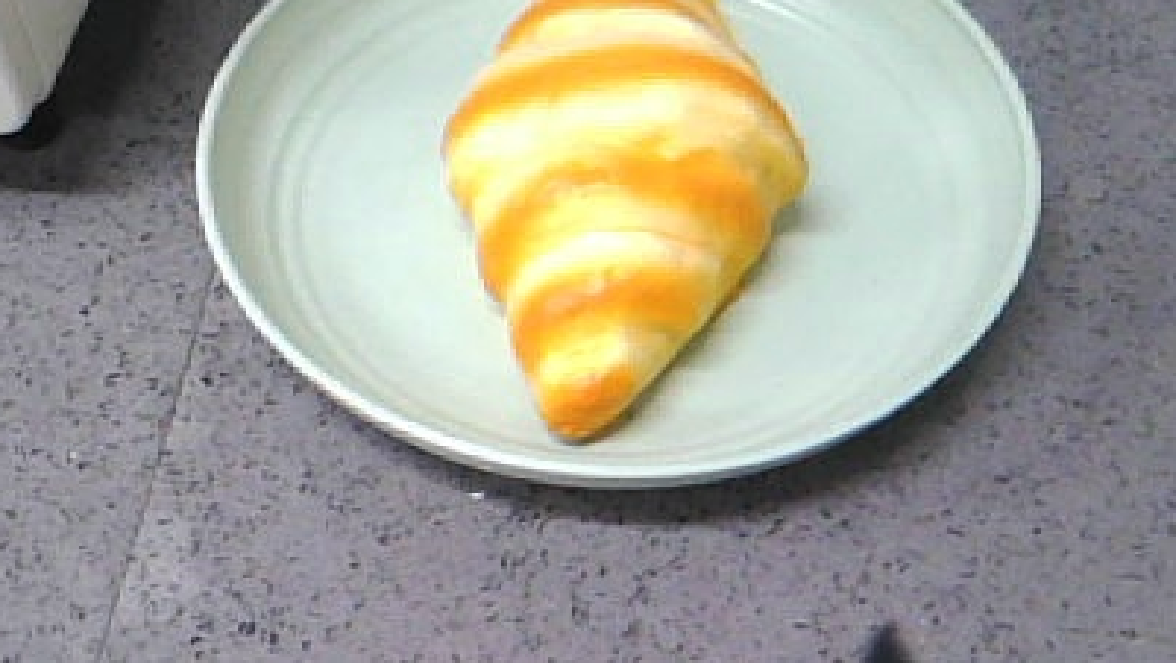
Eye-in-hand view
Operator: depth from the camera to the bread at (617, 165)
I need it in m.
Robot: Approximately 0.312 m
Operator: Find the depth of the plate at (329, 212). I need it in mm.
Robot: Approximately 360 mm
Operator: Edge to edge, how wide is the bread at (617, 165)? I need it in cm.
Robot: Approximately 7.8 cm
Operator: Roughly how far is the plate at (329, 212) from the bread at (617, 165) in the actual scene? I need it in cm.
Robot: Approximately 8.3 cm
